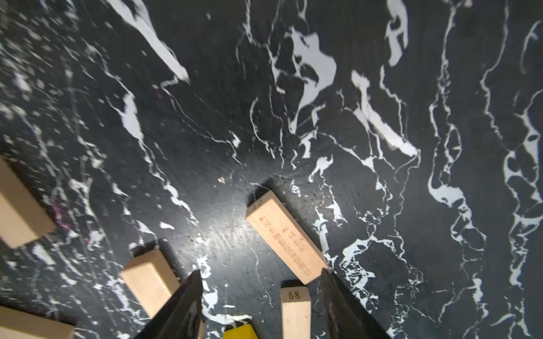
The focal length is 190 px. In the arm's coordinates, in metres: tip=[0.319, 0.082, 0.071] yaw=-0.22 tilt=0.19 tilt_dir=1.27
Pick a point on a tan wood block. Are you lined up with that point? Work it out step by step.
Tan wood block: pixel (270, 219)
Where the gripper would land: (264, 227)
Error right in the picture ≈ 0.004 m
Error up in the picture ≈ 0.005 m
Picture right, in the arm's axes = (cos(yaw), sin(yaw)) = (cos(-0.22), sin(-0.22)) = (0.976, -0.218)
Picture up, in the arm's axes = (-sin(yaw), cos(yaw)) = (0.218, 0.976)
Move = error right × picture right + error up × picture up = 0.004 × (0.976, -0.218) + 0.005 × (0.218, 0.976) = (0.005, 0.004) m
Target = tip + move = (0.319, 0.082) + (0.005, 0.004) = (0.324, 0.086) m
Distance to move = √(0.005² + 0.004²) = 0.006 m
Lined up (within 0.02 m)? 0.006 < 0.02, so yes
